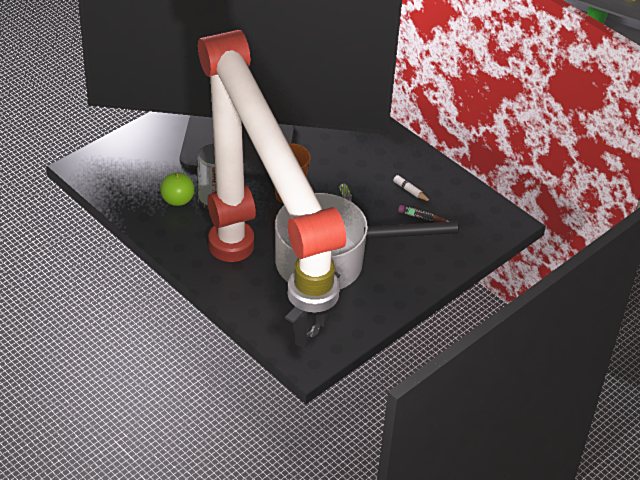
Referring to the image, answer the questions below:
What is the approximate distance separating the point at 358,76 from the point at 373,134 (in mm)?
229

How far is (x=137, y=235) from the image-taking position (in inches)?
105.73

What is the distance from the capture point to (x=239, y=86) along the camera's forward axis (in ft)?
7.583

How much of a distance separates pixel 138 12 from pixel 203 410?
1.016 metres

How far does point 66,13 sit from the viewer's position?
4.287 metres

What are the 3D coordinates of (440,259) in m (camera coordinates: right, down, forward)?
(0.229, 0.037, 2.676)

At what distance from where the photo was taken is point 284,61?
8.885 ft

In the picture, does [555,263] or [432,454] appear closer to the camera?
[432,454]

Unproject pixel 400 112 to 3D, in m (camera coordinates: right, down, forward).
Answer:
(0.199, -0.315, 3.481)

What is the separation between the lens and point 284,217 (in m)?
2.641

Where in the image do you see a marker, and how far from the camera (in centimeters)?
(410, 188), 279.1 centimeters

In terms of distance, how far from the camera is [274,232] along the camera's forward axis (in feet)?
8.882

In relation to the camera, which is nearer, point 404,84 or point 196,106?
point 196,106

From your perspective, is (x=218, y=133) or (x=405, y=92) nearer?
(x=218, y=133)

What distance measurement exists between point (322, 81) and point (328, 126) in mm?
115

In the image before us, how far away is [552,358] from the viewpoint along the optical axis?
2577 mm

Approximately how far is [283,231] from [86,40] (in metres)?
0.533

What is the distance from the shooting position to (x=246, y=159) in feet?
9.301
